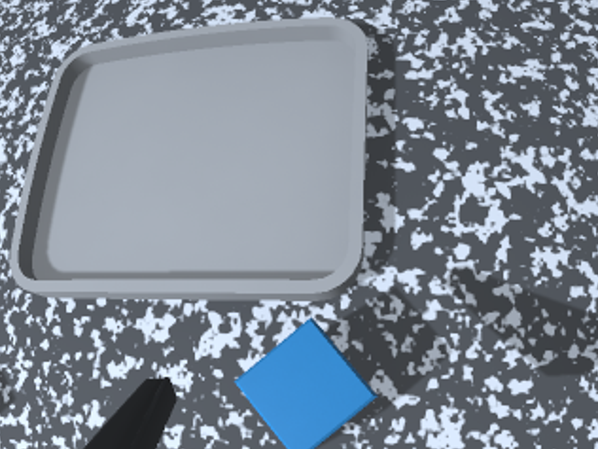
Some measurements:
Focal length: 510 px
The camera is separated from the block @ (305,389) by 15.2cm.
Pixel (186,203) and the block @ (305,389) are 9.9cm apart.
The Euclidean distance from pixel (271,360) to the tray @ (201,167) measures 9.7cm.
